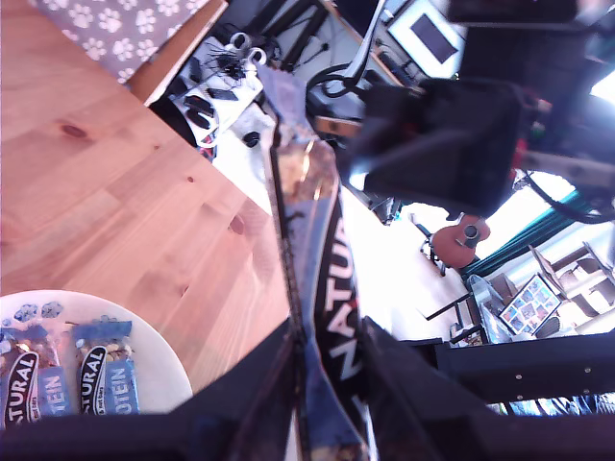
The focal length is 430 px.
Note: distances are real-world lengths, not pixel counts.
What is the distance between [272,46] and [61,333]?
246.5 centimetres

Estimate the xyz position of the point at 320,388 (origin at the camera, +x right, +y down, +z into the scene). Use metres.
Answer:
(0.002, 0.039, 0.110)

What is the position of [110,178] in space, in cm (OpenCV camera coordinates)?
(-23.6, -6.7, 50.8)

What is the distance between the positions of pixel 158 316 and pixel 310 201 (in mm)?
374

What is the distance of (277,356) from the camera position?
10.3 cm

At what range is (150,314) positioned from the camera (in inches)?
17.02

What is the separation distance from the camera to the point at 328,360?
11.1cm

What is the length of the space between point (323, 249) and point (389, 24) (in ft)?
9.453

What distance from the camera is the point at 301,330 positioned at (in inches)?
4.37

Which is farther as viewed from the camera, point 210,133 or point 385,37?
point 385,37

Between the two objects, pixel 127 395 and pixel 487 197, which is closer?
pixel 487 197

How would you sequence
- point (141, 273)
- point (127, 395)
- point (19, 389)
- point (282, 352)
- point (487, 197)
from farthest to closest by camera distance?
point (141, 273) > point (127, 395) > point (19, 389) > point (487, 197) > point (282, 352)

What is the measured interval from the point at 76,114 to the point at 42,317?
0.297 metres

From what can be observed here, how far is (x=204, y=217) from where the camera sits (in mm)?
585

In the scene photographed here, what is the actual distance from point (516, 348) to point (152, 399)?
1.164 feet

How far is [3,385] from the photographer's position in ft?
0.946

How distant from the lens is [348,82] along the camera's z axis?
6.422ft

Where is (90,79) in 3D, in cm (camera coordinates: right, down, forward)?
(-30.3, -21.3, 59.3)

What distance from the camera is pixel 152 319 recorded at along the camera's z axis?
43.1cm

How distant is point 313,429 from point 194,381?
343mm

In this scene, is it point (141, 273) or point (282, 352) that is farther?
point (141, 273)

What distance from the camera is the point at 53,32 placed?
596 millimetres

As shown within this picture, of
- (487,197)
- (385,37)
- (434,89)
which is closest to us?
(487,197)
